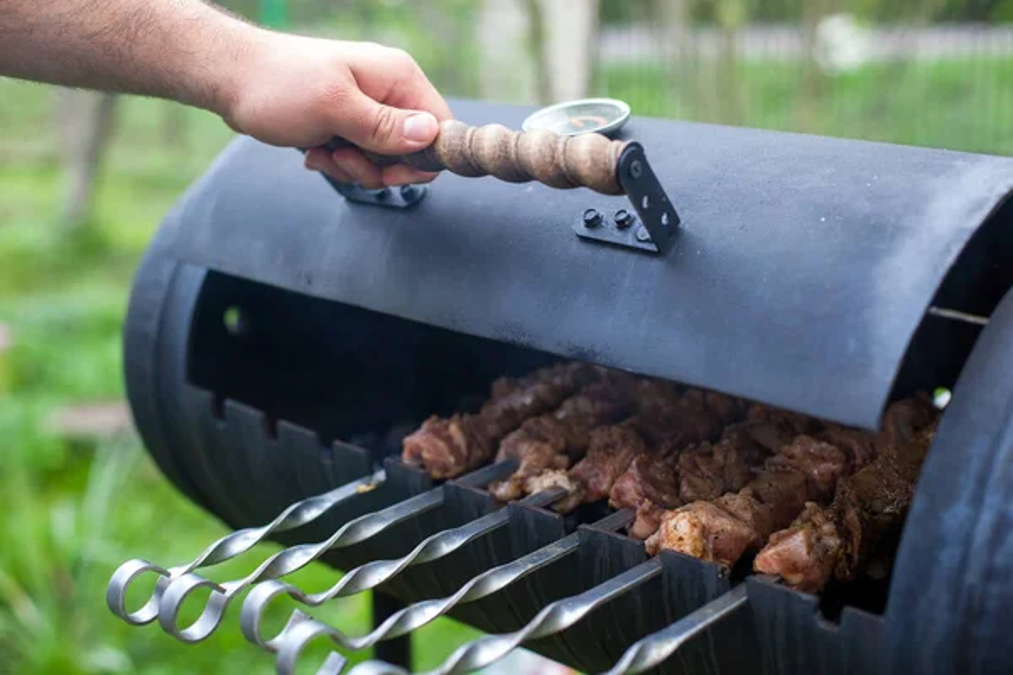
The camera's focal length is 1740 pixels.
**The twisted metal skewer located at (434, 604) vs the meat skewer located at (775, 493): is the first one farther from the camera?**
no

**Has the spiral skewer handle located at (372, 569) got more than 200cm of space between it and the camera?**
no

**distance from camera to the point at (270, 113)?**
115.1cm

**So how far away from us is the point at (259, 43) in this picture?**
116.4cm

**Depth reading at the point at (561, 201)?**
111.1cm

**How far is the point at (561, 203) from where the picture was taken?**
110.9cm

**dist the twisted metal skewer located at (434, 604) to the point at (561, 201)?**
29.2cm

